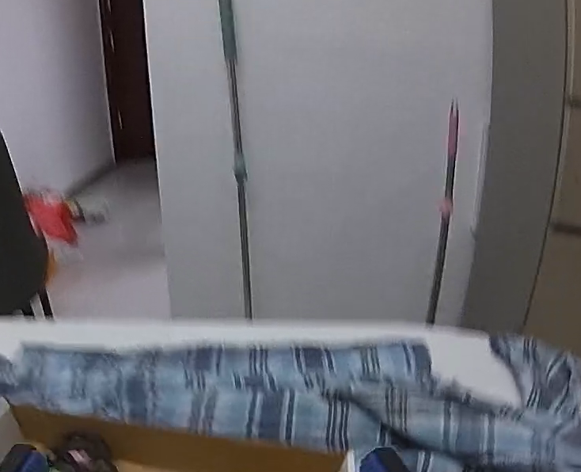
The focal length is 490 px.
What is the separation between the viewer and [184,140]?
4.416 ft

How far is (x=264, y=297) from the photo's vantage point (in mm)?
1505

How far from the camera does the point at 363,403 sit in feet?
1.128

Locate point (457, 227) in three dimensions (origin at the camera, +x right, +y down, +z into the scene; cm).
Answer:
(50.2, -3.9, 140.0)

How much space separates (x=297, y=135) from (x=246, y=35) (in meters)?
0.308

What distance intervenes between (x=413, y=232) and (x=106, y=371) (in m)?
1.153

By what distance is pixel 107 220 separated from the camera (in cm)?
287.9

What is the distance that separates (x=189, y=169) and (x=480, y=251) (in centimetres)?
87.0

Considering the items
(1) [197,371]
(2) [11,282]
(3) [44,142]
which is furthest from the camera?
(3) [44,142]

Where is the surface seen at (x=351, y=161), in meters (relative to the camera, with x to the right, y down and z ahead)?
(0.174, -0.208, 1.346)

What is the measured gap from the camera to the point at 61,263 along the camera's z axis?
7.646ft

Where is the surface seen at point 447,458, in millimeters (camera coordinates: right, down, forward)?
(112, 142, 292)

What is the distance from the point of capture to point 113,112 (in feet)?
12.860

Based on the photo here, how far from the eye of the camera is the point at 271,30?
1234mm

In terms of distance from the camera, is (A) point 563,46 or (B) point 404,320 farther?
(B) point 404,320

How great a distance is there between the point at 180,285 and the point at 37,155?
76.66 inches

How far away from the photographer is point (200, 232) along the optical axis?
4.743 ft

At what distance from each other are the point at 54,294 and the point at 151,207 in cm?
114.4

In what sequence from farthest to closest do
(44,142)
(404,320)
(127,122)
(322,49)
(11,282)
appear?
(127,122) → (44,142) → (404,320) → (322,49) → (11,282)

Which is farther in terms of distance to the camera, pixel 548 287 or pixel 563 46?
pixel 548 287

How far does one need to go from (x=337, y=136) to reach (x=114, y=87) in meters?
3.138

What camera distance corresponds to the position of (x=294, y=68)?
4.158 ft

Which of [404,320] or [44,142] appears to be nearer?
[404,320]
